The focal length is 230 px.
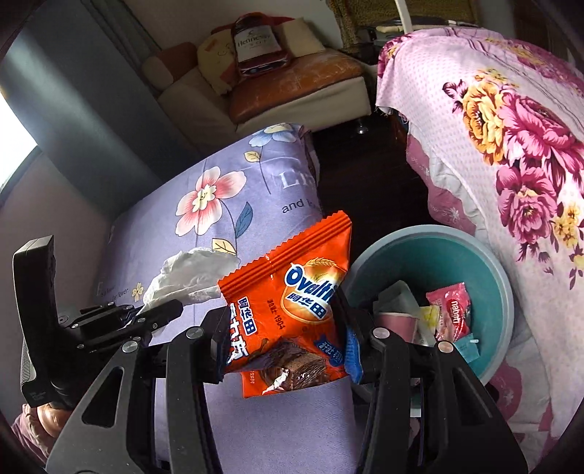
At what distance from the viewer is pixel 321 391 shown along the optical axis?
0.164 metres

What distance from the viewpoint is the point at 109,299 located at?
382 millimetres

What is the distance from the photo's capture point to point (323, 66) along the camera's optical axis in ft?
2.608

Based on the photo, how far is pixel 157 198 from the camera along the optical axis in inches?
19.46

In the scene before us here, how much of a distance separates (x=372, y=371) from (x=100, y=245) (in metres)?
0.787

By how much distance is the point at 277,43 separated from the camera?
864 mm

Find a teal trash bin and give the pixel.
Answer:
(493,277)

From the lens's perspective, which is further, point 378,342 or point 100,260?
point 100,260

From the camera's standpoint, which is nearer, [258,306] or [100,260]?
[258,306]

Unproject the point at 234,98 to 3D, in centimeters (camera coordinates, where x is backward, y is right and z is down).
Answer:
(-96.5, -27.1, -69.2)

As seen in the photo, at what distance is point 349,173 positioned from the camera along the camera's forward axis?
100.9 centimetres

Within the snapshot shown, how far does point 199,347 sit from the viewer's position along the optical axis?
6.9 cm

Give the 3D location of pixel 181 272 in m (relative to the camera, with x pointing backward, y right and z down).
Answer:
(-0.187, -0.097, 0.035)

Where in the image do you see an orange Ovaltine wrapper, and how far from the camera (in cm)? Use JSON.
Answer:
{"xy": [288, 299], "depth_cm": 8.8}

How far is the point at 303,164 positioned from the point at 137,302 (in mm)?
386

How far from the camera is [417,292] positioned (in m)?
0.352

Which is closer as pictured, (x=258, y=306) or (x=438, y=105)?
(x=258, y=306)

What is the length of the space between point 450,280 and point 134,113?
1.020m

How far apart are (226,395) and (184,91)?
1.019 metres
